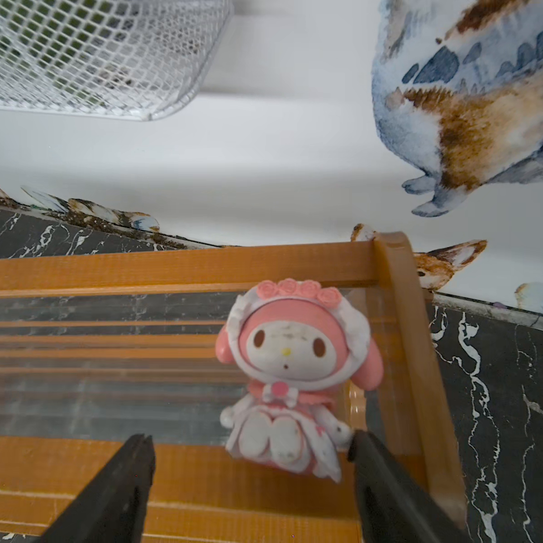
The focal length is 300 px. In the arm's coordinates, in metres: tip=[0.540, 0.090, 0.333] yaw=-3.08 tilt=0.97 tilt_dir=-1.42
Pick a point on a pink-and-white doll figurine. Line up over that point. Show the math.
Pink-and-white doll figurine: at (293, 372)
Where the gripper would land: (254, 448)
Gap right in the image ≈ 0.013 m
Gap up in the image ≈ 0.020 m
Image right, in the arm's axes = (cos(yaw), sin(yaw)) = (cos(-3.08), sin(-3.08)) = (-0.998, -0.062)
Image up, in the arm's axes = (-sin(yaw), cos(yaw)) = (0.062, -0.998)
Move = gap right · image right + gap up · image up = 0.013 · (-0.998, -0.062) + 0.020 · (0.062, -0.998) = (-0.012, -0.021) m
New position = tip + move = (0.540, 0.090) + (-0.012, -0.021) = (0.528, 0.069) m
Length of the move = √((-0.012)² + (-0.021)²) = 0.024 m
Lined up to begin with (within 0.02 m)? 0.024 ≥ 0.02, so no
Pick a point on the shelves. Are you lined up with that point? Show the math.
Shelves: at (112, 270)
Where the gripper would land: (254, 448)
Gap right in the image ≈ -0.079 m
Gap up in the image ≈ 0.077 m
Image right, in the arm's axes = (cos(yaw), sin(yaw)) = (cos(-3.08), sin(-3.08)) = (-0.998, -0.062)
Image up, in the arm's axes = (-sin(yaw), cos(yaw)) = (0.062, -0.998)
Move = gap right · image right + gap up · image up = -0.079 · (-0.998, -0.062) + 0.077 · (0.062, -0.998) = (0.084, -0.072) m
New position = tip + move = (0.540, 0.090) + (0.084, -0.072) = (0.624, 0.018) m
Length of the move = √(0.084² + (-0.072)²) = 0.111 m
Lined up (within 0.02 m)? 0.111 ≥ 0.02, so no
